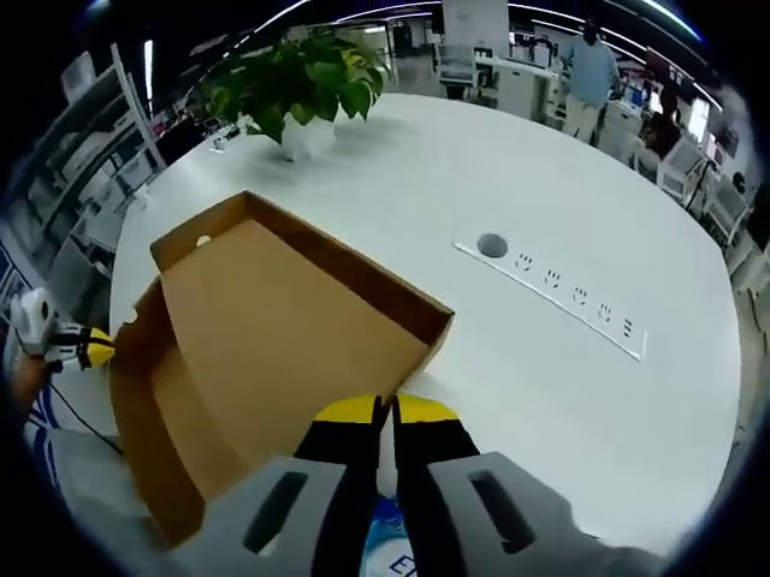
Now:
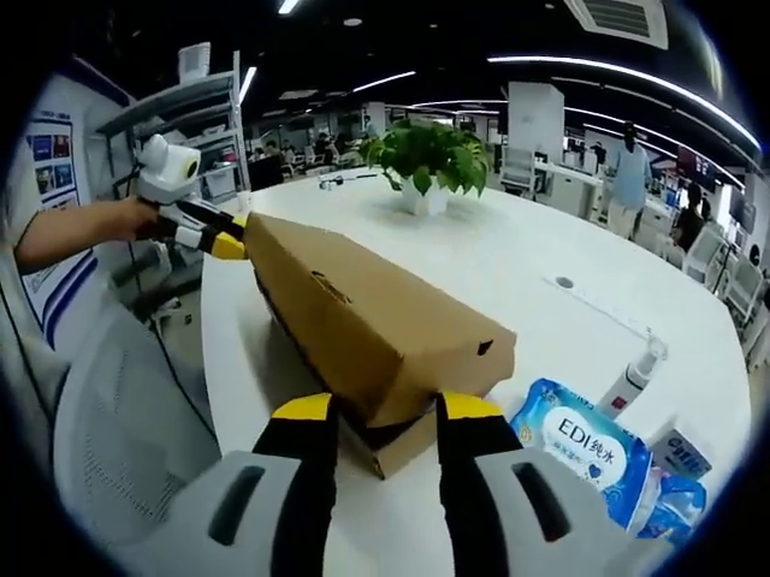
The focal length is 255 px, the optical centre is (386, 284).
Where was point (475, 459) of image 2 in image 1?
on the gripper
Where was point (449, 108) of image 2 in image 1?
[378, 16]
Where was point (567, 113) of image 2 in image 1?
[511, 10]
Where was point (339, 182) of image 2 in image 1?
[234, 134]
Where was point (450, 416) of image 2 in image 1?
on the gripper
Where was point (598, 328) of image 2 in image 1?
[539, 340]
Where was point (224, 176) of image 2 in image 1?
[138, 164]
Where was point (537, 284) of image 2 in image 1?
[441, 257]
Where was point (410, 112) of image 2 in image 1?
[336, 27]
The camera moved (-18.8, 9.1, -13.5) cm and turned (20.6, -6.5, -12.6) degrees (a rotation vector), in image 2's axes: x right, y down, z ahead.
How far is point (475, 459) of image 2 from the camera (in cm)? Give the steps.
In image 1: it moves with the camera, so can't triangulate
Estimated depth ≈ 5.7 cm
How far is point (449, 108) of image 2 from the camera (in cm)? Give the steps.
In image 1: (378, 16)
Lens distortion: too large to triangulate
Estimated depth ≈ 516.0 cm
